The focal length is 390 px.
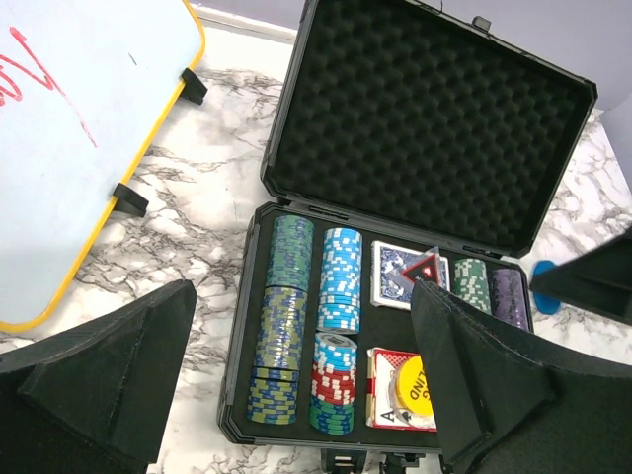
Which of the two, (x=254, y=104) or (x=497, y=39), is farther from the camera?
(x=254, y=104)

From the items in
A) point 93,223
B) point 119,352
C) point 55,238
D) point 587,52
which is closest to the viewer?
point 119,352

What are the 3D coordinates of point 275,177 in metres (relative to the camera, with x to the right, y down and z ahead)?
(-0.044, -0.064, 0.385)

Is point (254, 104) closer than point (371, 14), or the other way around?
point (371, 14)

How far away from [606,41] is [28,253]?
836mm

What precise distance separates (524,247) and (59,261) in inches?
19.02

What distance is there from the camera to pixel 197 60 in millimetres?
419

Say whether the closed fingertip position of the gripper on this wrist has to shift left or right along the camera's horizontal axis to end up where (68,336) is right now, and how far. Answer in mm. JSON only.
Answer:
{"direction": "left", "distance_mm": 52}

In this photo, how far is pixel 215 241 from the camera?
1.290ft

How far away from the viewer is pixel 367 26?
364 mm

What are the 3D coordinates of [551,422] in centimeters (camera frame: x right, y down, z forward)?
(3.7, 2.9, 6.1)

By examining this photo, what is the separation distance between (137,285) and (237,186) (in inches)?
5.74

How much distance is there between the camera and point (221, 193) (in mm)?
414

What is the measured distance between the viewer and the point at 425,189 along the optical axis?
43.3 cm

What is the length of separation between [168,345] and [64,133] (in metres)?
0.262

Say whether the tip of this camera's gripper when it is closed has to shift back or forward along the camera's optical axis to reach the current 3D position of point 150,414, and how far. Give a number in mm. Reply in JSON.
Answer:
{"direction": "back", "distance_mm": 40}

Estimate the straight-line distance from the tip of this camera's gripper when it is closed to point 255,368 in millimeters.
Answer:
187

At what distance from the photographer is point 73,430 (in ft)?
0.247

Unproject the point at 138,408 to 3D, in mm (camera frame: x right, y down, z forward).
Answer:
(-48, 44, 102)

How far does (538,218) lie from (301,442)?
36.8 cm

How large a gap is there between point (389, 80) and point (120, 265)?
0.314m

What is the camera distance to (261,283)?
34.3 cm

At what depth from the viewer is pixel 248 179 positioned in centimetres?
43.1

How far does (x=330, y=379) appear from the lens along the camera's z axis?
32.2cm

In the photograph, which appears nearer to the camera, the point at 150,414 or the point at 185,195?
the point at 150,414

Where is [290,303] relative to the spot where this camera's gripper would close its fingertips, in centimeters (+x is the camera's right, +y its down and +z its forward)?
(-1.7, 3.3, 17.8)

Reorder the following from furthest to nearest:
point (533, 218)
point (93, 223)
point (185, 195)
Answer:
1. point (533, 218)
2. point (185, 195)
3. point (93, 223)
